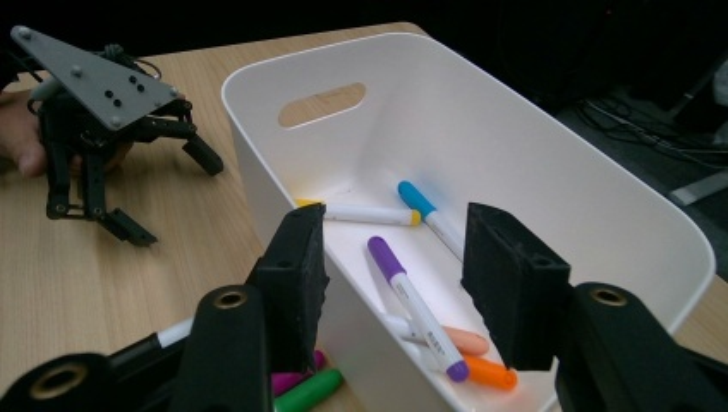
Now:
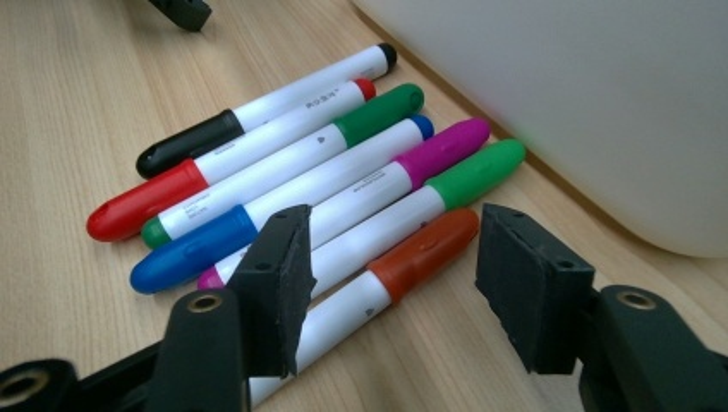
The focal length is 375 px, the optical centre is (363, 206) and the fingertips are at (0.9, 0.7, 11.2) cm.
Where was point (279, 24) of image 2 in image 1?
[207, 246]
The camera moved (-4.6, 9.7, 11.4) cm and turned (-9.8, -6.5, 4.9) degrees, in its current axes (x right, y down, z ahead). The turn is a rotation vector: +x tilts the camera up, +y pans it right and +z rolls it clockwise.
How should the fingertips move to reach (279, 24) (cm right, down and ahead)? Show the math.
Match in image 1: (207, 246)
Lens distortion: small
Without the rotation = (207, 246) rotated by (9.8, 6.5, -4.9) degrees = (257, 192)
Parallax in y = 192 - 24 = 168 px
Pixels from centre = 192 - 206 = -14 px
Depth = (focal length * move down - pixels from centre * move ahead) / parallax = (375 * 9.7 - (-14) * 11.4) / 168 = (3637.5 - (-159.6)) / 168 = 3797.1 / 168 = 22.6 cm
Right of the camera = (x - centre x) * depth / focal length = (279 - 363) * 22.6 / 375 = -5.1 cm
Down from the camera = (y - centre y) * depth / focal length = (24 - 206) * 22.6 / 375 = -11.0 cm
From the fingertips = (right, down, depth) - fingertips = (-5.1, -11.0, 22.6) - (0.9, 0.7, 11.2) = (-6.0, -11.7, 11.4) cm
Would closing now pinch that exact spot? no
